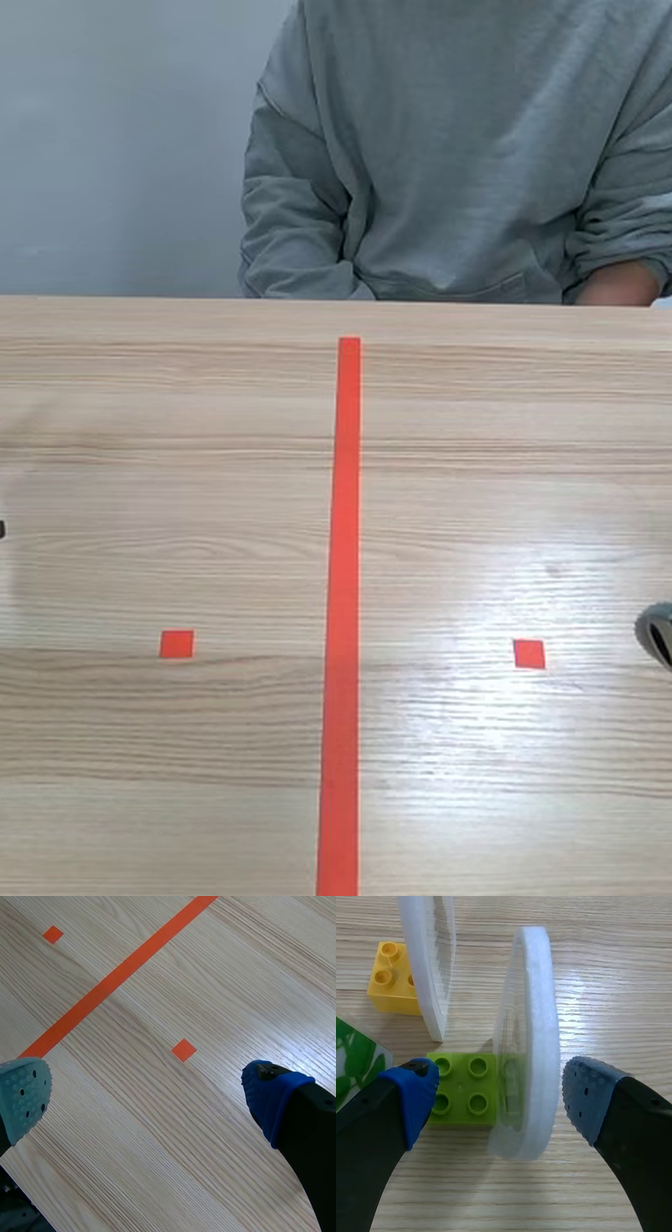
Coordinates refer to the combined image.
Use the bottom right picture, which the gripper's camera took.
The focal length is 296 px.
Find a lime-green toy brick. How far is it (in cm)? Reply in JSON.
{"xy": [461, 1090], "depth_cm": 13.5}
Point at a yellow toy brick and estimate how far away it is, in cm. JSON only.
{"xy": [389, 978], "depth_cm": 13.9}
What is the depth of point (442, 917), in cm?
10.9
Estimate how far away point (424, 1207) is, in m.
0.135
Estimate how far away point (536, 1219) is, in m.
0.136
